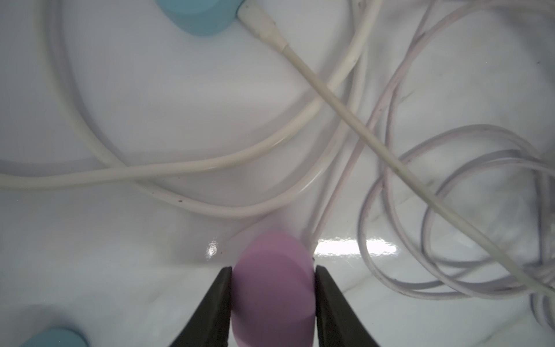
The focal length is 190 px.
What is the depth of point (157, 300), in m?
0.120
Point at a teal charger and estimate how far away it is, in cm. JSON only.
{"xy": [203, 17], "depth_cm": 8.4}
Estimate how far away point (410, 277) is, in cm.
12.6
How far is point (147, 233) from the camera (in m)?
0.114
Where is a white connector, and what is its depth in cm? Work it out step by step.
Position in the image: (253, 16)
Edges: (254, 34), (271, 18)
Apparent span = sqrt((271 - 254)^2 + (34 - 18)^2) = 23 px
Real span ≈ 1.1 cm
Distance from the camera = focal length * real span / apparent span = 190 * 1.1 / 23 = 9.1 cm
